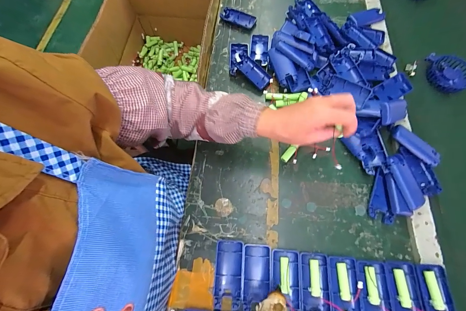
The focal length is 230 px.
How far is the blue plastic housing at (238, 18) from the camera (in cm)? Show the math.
Edge pixels: (220, 13), (255, 24)
True span ≈ 9.9 cm
Span in the image = √((255 - 220)² + (24 - 13)²) = 37 px
Distance = focal length · true span / span in the image = 230 · 9.9 / 37 = 61.5 cm
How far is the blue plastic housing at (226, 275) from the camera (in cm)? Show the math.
Edge pixels: (230, 240), (226, 310)
True span ≈ 11.4 cm
Span in the image = √((230 - 226)² + (310 - 240)²) = 70 px
Distance = focal length · true span / span in the image = 230 · 11.4 / 70 = 37.5 cm
